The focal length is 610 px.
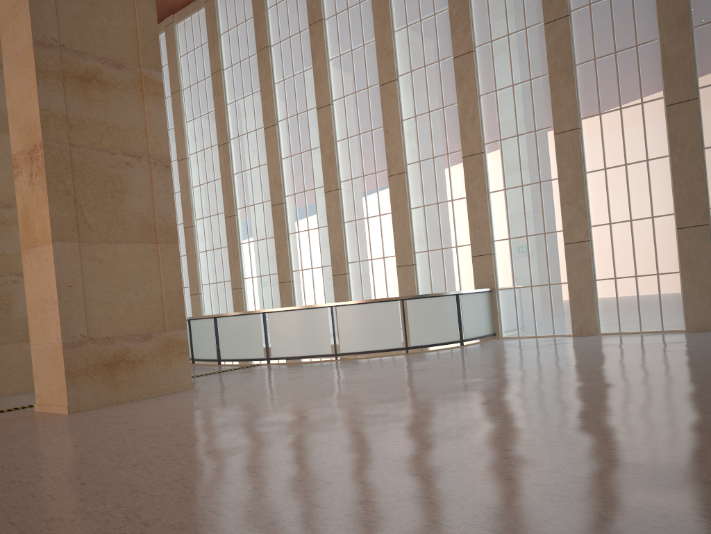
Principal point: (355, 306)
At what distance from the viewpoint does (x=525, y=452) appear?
20.7ft

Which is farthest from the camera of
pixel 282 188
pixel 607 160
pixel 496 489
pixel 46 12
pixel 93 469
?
pixel 282 188

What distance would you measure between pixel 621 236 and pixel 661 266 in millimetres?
1470

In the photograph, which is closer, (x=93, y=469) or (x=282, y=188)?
(x=93, y=469)

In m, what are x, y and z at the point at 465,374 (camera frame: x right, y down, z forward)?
(2.30, 1.40, 12.82)

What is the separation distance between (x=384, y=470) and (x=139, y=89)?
38.8ft

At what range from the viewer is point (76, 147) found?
1303 centimetres

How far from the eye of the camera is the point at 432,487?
5.44 meters

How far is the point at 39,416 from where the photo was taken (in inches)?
492

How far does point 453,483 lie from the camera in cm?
550

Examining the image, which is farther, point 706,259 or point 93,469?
point 706,259

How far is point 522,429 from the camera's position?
7.36m

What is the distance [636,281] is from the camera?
18.4 m

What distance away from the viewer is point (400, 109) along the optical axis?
915 inches

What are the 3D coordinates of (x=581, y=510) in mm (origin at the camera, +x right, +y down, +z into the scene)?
(1676, 1506, 4555)

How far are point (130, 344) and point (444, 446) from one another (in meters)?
9.06

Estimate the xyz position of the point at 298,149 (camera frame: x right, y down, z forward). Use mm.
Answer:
(-2498, -6890, 26797)

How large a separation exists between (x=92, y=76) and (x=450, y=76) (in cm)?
1285

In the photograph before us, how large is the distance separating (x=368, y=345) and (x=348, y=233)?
25.6 ft

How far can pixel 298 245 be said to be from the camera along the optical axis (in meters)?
27.2

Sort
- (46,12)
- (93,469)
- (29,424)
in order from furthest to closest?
1. (46,12)
2. (29,424)
3. (93,469)

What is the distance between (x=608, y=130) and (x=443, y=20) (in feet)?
24.4
